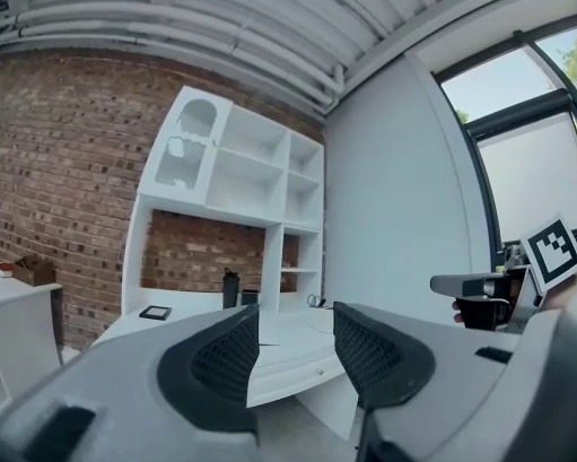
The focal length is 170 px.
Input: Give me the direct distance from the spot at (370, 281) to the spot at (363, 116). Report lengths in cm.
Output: 136.7 centimeters.
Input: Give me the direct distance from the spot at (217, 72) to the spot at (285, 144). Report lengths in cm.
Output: 101.7 centimeters.
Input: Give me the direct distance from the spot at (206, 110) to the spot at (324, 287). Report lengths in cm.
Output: 150.7 centimeters.
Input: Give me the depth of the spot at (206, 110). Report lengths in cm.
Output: 73.6 centimeters.
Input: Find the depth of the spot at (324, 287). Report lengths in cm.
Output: 141.0 centimeters.
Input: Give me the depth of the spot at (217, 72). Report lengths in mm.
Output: 1087 millimeters.
